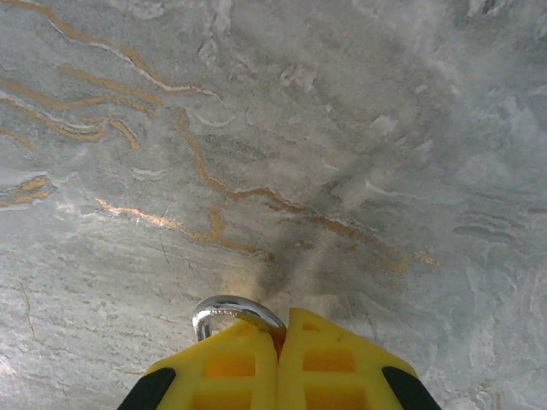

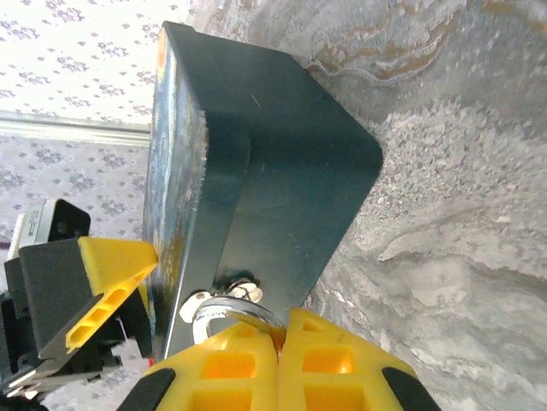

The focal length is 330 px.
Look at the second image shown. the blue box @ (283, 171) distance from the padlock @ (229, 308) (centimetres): 5.1
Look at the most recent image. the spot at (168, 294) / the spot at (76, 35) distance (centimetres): 56.4
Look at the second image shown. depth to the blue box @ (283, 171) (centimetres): 11.7
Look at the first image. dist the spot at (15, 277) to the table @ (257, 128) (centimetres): 8.1
